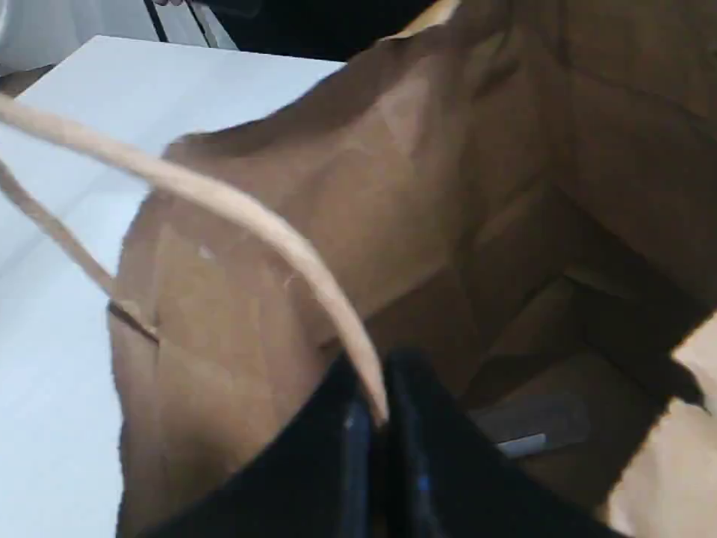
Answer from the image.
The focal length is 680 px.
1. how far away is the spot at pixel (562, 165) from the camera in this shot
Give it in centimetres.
31.1 centimeters
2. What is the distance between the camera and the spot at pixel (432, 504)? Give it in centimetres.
6.8 centimeters
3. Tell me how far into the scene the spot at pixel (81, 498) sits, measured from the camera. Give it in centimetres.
47.8 centimeters
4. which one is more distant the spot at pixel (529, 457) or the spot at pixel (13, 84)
the spot at pixel (13, 84)
